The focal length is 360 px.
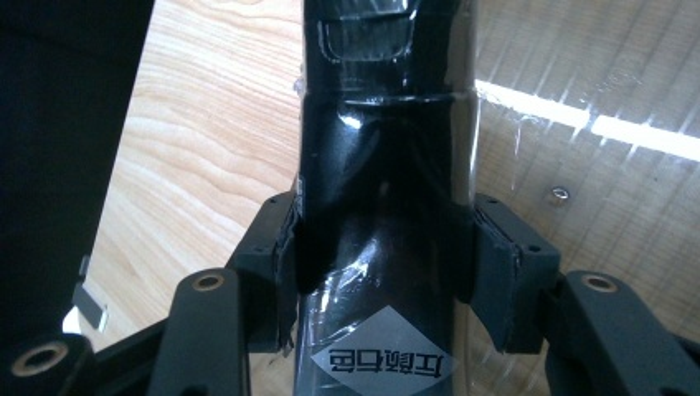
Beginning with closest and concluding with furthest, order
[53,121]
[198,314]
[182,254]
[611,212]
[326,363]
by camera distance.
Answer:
[198,314] < [326,363] < [611,212] < [182,254] < [53,121]

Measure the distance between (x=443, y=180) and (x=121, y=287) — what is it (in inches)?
12.50

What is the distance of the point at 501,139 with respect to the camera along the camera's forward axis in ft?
0.525

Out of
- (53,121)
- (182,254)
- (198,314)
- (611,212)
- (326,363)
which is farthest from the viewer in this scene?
(53,121)

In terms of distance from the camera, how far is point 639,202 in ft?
0.454

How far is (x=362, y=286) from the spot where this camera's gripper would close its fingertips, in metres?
0.036

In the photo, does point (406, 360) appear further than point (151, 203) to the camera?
No

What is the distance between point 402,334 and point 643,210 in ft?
0.398

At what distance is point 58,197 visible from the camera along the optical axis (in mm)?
890

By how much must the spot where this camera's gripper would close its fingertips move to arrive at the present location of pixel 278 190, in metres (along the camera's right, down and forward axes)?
(-0.053, -0.011, 0.108)

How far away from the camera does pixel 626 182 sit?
0.140 meters

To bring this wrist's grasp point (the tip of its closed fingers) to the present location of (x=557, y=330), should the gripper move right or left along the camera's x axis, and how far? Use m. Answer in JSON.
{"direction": "right", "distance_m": 0.031}

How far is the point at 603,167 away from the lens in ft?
0.470

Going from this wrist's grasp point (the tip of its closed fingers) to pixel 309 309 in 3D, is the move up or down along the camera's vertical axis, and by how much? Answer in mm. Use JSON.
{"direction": "down", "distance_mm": 19}

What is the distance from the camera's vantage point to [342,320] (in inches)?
3.14

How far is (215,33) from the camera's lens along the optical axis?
0.240m

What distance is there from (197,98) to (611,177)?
0.804ft

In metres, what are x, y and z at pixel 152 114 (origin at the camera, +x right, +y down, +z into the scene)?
(-0.150, -0.063, 0.273)

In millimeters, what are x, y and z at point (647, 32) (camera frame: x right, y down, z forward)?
(113, -63, 135)

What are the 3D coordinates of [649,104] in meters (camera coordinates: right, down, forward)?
(0.115, -0.035, 0.136)

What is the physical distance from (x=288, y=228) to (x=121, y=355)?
0.038 meters

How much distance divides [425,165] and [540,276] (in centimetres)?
3.2

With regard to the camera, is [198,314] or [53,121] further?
[53,121]

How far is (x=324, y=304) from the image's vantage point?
0.266ft

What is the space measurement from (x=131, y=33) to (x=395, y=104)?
1.094 meters

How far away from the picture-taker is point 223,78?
0.238 metres
